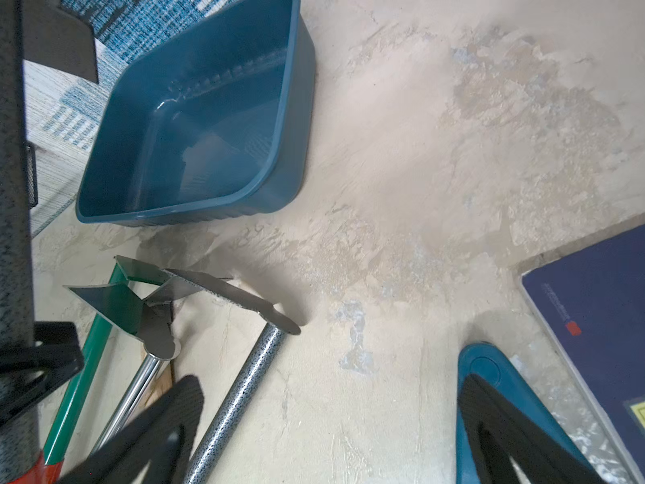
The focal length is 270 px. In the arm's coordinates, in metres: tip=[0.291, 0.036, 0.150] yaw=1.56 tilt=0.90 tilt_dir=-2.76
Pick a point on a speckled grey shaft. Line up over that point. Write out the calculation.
Speckled grey shaft: pixel (223, 426)
Spot straight below the gripper: (408, 368)
Offset right in the image ≈ -0.163 m
Offset up in the image ≈ -0.050 m
Image right, in the arm's axes = (cos(yaw), sin(yaw)) = (cos(1.56), sin(1.56)) = (0.011, 1.000)
Image up, in the arm's axes = (-sin(yaw), cos(yaw)) = (-1.000, 0.011)
Move = offset right × image right + offset up × image up = -0.163 × (0.011, 1.000) + (-0.050) × (-1.000, 0.011) = (0.048, -0.164) m
Goal = tip + move = (0.291, 0.036) + (0.048, -0.164) = (0.339, -0.128) m
Distance to move = √(0.048² + (-0.164)²) = 0.171 m
Lined up before moving (within 0.02 m)? 0.171 ≥ 0.02, so no
